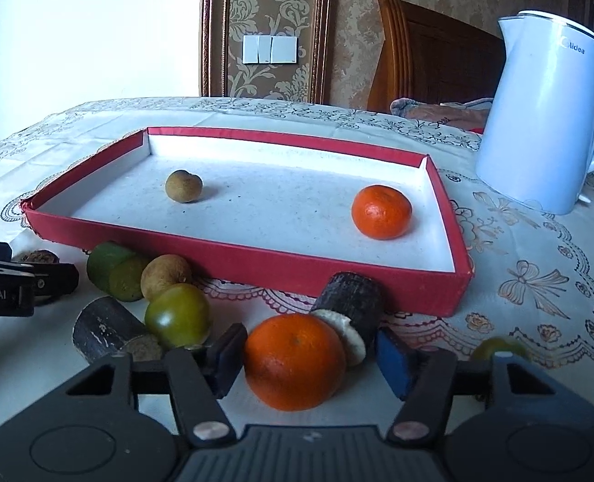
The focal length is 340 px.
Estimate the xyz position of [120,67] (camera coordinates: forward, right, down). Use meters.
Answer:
(0.795, -0.513, -0.502)

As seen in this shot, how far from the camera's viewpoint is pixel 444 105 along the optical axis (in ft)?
3.951

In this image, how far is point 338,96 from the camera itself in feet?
3.791

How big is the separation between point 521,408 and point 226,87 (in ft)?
3.364

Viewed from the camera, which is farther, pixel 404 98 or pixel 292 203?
pixel 404 98

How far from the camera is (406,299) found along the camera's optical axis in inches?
7.02

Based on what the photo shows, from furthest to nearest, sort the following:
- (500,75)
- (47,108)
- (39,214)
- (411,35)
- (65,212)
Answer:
1. (500,75)
2. (411,35)
3. (47,108)
4. (65,212)
5. (39,214)

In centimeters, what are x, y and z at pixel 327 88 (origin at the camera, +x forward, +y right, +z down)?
(111.3, 10.4, -53.6)

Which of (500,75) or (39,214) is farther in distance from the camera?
(500,75)

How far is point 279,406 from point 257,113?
509 mm

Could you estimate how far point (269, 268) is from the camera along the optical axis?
183 mm

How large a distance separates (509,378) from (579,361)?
0.471 ft

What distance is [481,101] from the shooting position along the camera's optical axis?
1300 mm

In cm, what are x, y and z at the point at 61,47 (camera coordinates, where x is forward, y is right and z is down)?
(68.9, -68.7, -56.4)

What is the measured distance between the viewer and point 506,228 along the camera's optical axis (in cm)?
27.1

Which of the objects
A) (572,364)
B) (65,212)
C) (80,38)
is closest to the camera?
(572,364)

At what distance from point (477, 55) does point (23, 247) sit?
5.582 ft

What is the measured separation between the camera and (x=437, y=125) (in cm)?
57.3

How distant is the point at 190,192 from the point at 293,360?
7.38 inches

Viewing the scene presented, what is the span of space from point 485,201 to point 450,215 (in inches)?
5.11

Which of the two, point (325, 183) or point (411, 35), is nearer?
point (325, 183)

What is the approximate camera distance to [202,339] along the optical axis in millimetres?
149

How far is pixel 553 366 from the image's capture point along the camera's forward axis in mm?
145
